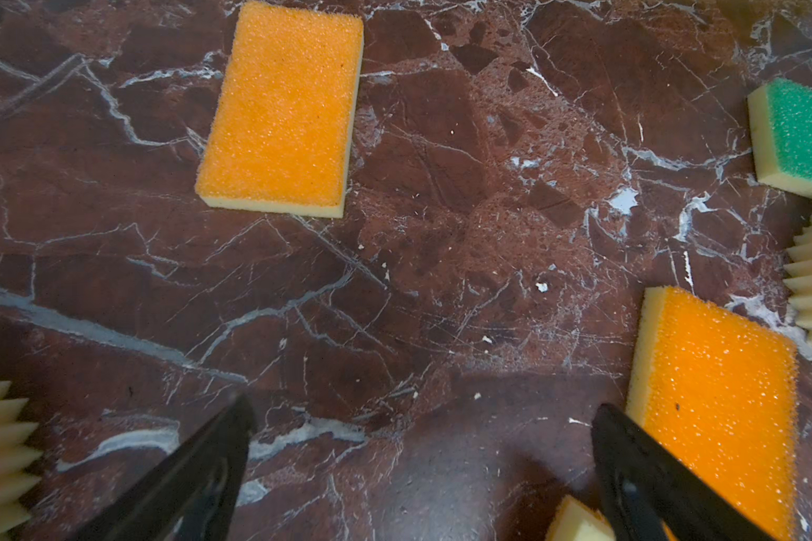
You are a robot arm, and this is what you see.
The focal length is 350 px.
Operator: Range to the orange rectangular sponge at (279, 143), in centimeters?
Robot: 18.2 centimeters
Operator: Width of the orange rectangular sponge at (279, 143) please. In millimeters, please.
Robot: 70 millimeters
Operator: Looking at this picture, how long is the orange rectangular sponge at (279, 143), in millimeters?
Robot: 116 millimeters
